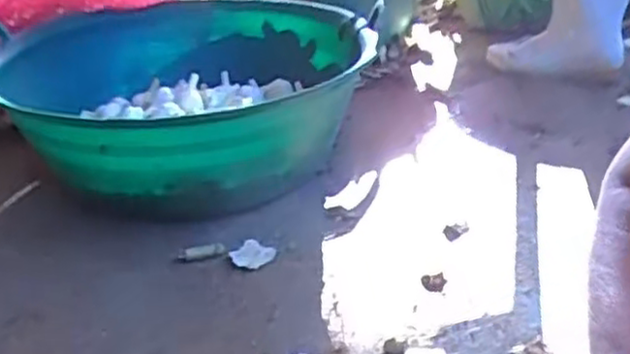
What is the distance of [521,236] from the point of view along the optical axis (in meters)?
0.89

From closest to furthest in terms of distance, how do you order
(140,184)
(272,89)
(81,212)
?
(140,184)
(81,212)
(272,89)

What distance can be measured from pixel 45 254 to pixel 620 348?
2.473ft

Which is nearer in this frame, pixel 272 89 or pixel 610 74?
pixel 272 89

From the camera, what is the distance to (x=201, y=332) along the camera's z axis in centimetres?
73.0

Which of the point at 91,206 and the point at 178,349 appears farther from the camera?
the point at 91,206

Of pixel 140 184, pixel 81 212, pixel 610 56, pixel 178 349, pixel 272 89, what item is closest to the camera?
pixel 178 349

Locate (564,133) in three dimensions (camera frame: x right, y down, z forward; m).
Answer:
(0.384, -0.067, 1.132)

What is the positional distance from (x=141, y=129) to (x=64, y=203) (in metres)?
0.25

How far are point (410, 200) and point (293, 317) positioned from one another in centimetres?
30.1

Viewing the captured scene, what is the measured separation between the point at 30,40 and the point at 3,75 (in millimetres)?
93

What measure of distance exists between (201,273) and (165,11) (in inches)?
21.64

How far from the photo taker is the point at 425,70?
136.7cm

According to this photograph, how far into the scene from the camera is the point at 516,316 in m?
0.75

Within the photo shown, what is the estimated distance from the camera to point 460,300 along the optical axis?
87.5 cm

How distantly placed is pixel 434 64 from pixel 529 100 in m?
0.25

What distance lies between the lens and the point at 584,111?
122.7 cm

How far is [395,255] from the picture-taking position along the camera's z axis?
2.962ft

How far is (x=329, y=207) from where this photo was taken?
37.61 inches

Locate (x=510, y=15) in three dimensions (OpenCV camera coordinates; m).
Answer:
(0.413, -0.342, 1.557)

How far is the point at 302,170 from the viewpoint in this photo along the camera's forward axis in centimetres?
95.3

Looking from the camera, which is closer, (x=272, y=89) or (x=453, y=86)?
(x=272, y=89)

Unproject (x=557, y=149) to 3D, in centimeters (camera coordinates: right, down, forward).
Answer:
(36.2, -4.0, 109.6)
